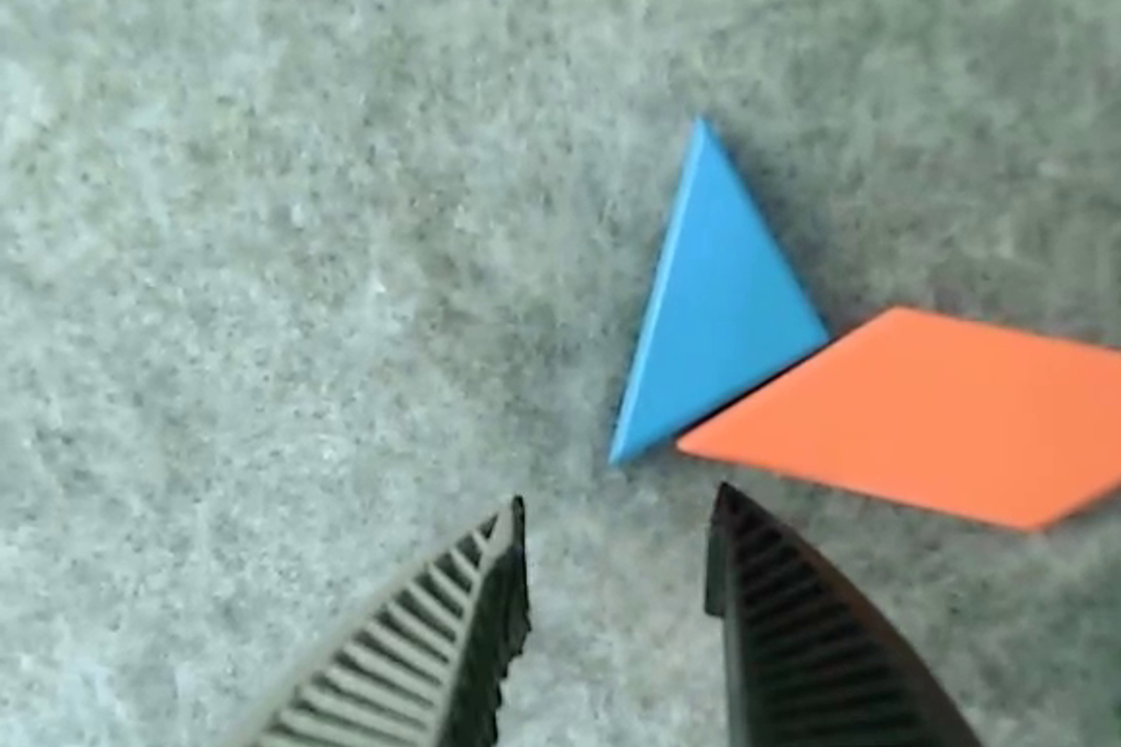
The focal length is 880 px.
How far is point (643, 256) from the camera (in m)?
0.122
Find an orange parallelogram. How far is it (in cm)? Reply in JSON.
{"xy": [999, 424], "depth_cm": 11.2}
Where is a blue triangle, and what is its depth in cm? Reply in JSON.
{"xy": [728, 322], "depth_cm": 11.4}
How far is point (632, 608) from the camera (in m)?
0.132
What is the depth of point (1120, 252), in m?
0.117
